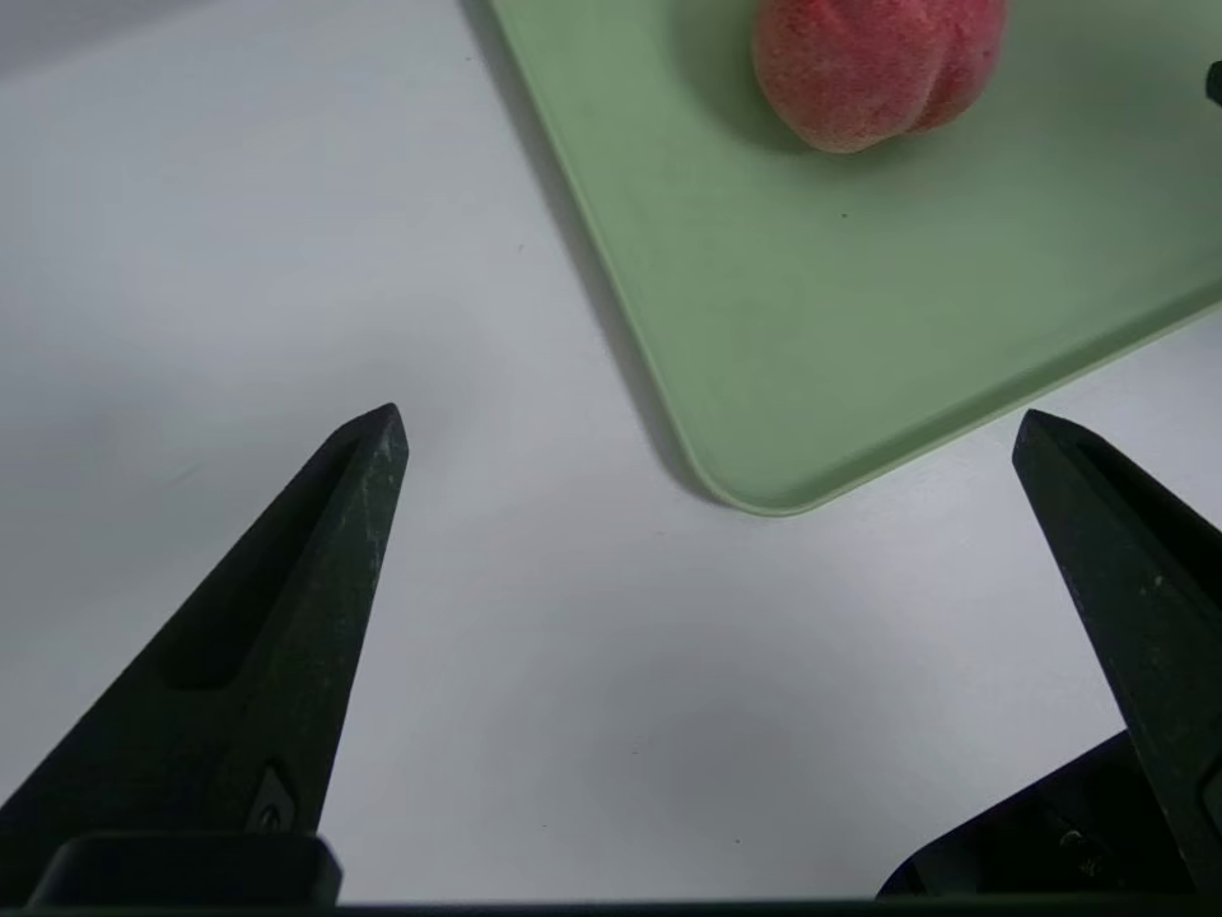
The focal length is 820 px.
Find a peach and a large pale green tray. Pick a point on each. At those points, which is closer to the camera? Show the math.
Peach: at (873, 68), depth ~ 22.7 cm
Large pale green tray: at (885, 288), depth ~ 29.1 cm
Depths: 22.7 < 29.1
Answer: peach
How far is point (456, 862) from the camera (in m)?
0.27
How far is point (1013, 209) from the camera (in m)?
0.30
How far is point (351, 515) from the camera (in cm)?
10.0
